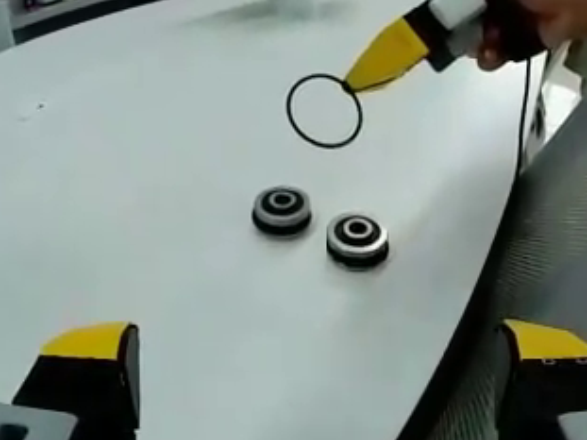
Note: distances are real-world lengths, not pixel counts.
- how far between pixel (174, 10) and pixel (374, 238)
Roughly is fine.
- Best guess: 103 cm.
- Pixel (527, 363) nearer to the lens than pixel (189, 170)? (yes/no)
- Yes.
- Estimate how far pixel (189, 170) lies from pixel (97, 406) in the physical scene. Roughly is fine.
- roughly 30 cm
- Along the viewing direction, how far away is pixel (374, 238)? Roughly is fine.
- It's 26 cm away.
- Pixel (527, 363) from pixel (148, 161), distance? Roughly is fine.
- It comes to 37 cm.
